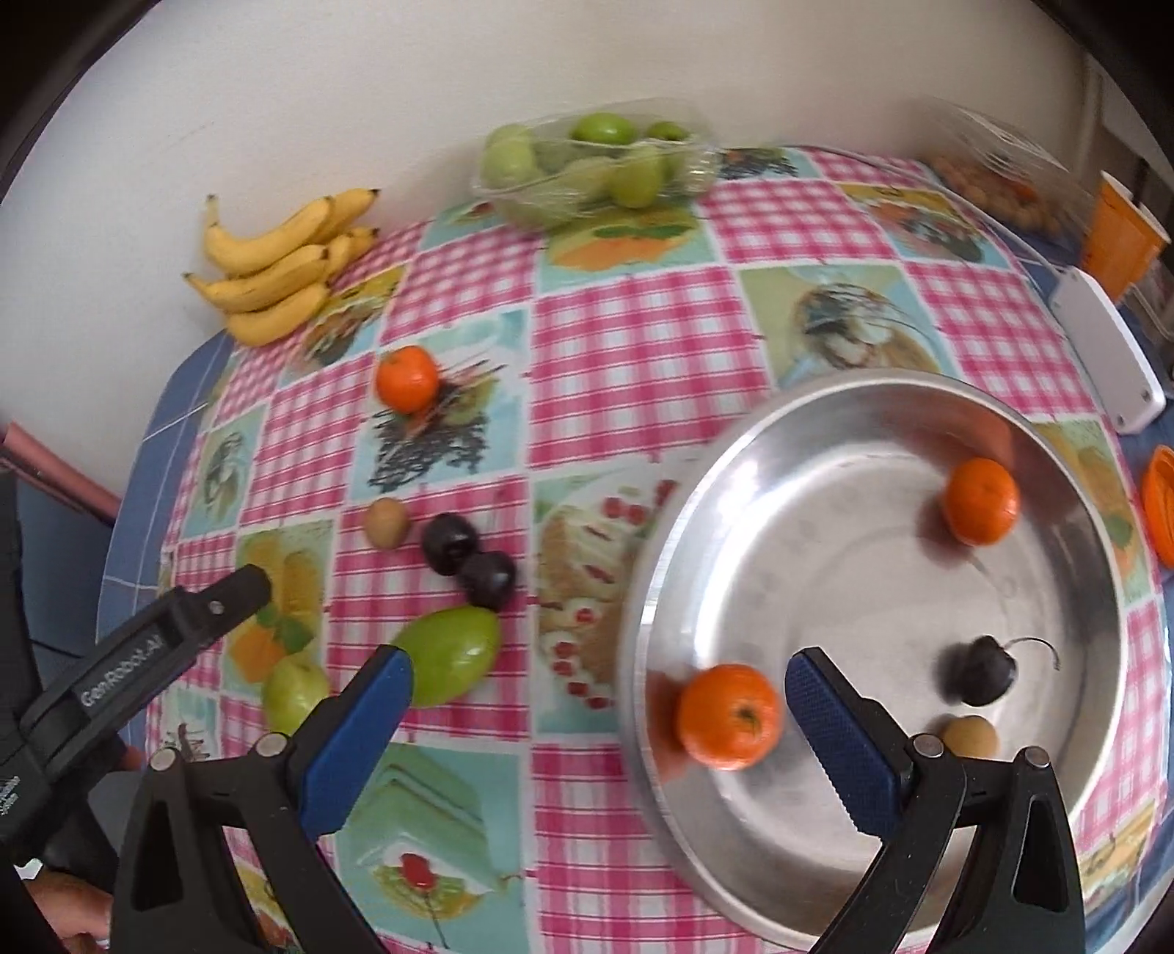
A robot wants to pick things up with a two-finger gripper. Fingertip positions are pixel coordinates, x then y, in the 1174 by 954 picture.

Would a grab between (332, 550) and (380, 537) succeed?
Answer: No

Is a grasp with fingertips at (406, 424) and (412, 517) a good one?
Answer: No

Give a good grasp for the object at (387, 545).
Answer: [[373, 570], [417, 488]]

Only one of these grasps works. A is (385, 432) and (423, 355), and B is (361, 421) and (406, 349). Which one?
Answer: A

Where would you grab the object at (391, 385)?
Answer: [[394, 430], [441, 352]]

